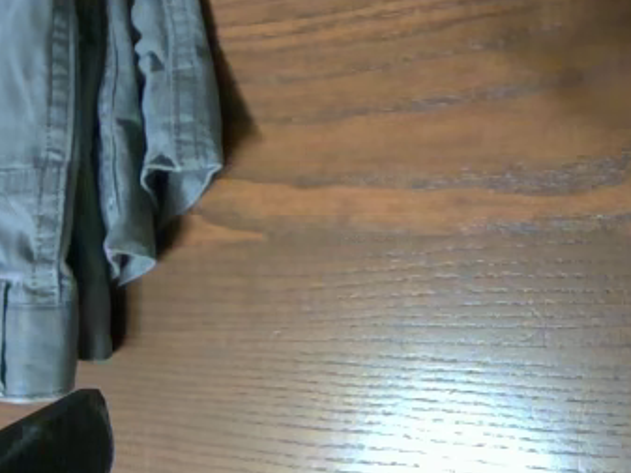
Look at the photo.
Question: How far must the arm move sideways so the gripper is aligned with the grey cloth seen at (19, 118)?
Answer: 17.6 centimeters to the left

Question: What's the along-axis gap between the gripper tips and the grey cloth?
Answer: about 19.4 centimeters

